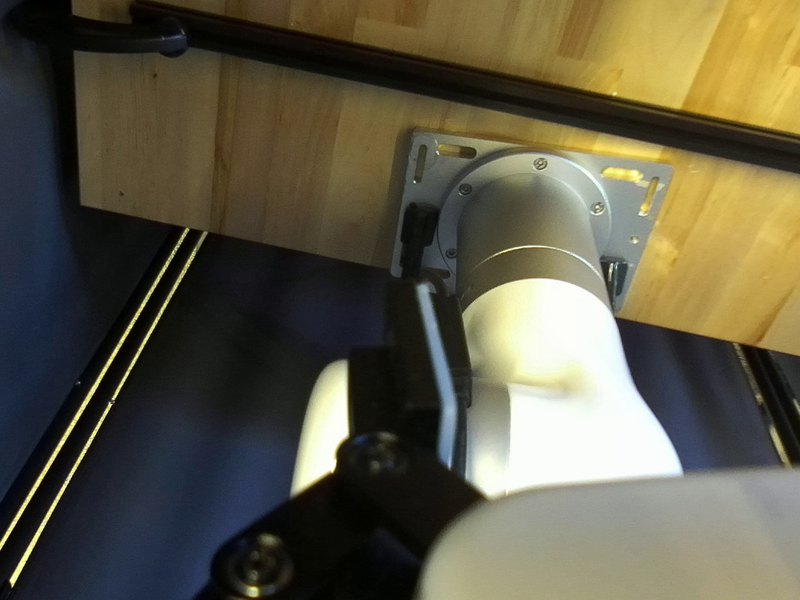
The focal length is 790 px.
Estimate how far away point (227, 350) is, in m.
0.898
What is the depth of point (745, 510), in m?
0.076
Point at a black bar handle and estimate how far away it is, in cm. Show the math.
Position in the image: (45, 25)
Edges: (7, 17), (188, 43)
Size in pixels = √((188 - 7)² + (43 - 17)²) = 183 px
Real size ≈ 12.0 cm
Distance from the camera = focal length × real size / size in pixels = 790 × 12.0 / 183 = 51.8 cm
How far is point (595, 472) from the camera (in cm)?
33.9
